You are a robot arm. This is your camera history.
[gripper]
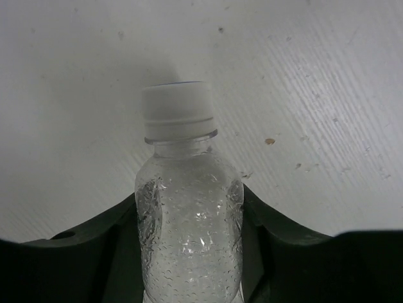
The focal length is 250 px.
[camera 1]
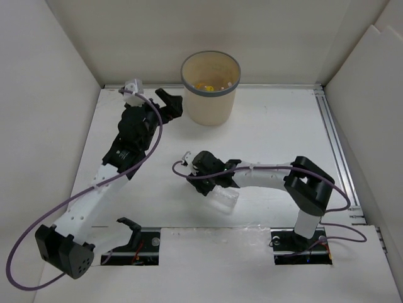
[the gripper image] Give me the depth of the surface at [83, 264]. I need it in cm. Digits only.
5.7
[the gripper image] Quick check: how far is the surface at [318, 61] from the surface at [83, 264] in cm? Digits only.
14.3
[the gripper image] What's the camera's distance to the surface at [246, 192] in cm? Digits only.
11.8
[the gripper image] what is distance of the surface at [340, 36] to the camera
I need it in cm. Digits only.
13.4
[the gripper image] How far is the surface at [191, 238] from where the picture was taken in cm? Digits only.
10.2
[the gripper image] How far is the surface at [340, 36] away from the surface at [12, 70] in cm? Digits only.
18.7
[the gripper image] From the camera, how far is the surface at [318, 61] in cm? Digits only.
13.8
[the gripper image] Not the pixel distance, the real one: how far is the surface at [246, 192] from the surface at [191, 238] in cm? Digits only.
3.4
